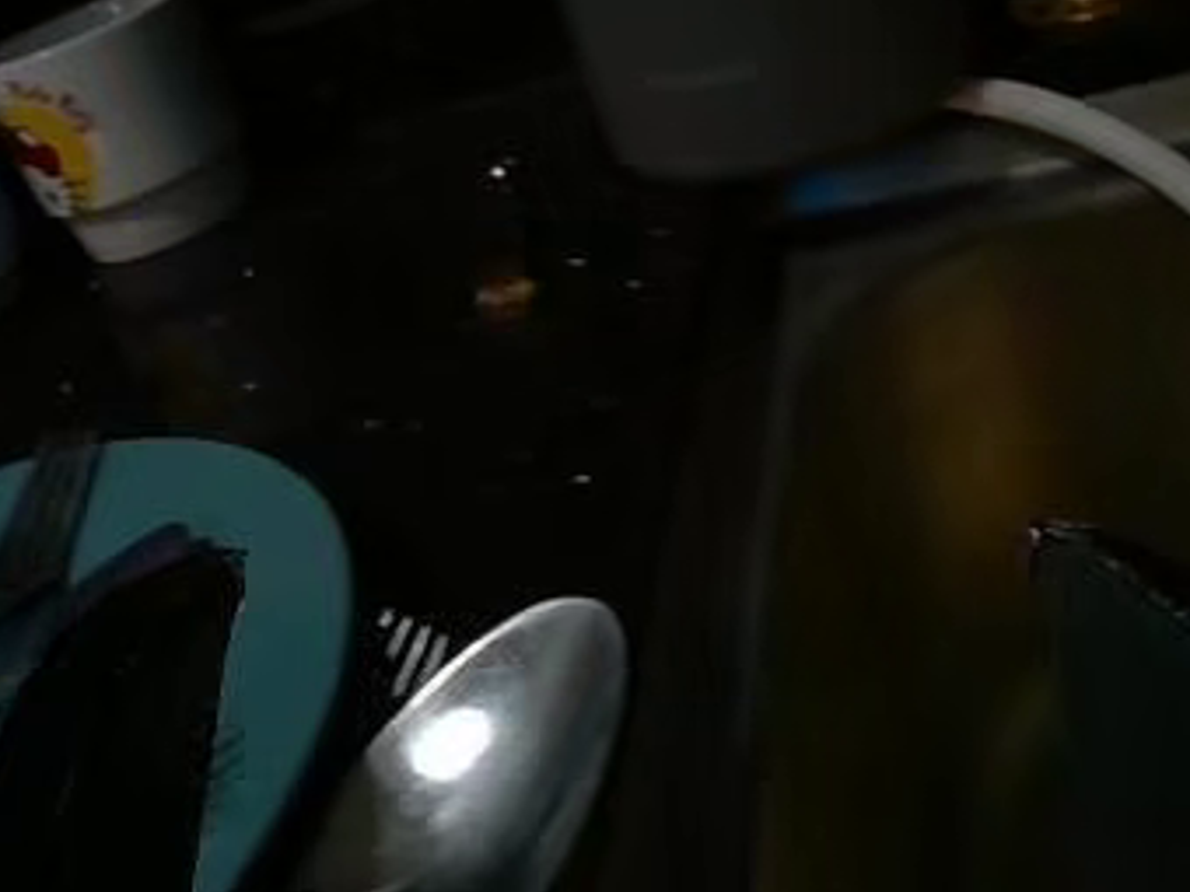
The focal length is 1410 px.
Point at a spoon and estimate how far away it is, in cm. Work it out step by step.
Pixel: (456, 788)
Edge pixels: (361, 761), (559, 874)
Span in pixels = √((559 - 361)² + (874 - 761)²) = 228 px
Real span ≈ 3.2 cm
Depth = focal length · real span / span in pixels = 1410 · 3.2 / 228 = 19.8 cm
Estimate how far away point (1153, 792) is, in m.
0.09
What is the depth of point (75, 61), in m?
0.48
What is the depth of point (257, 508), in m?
0.28
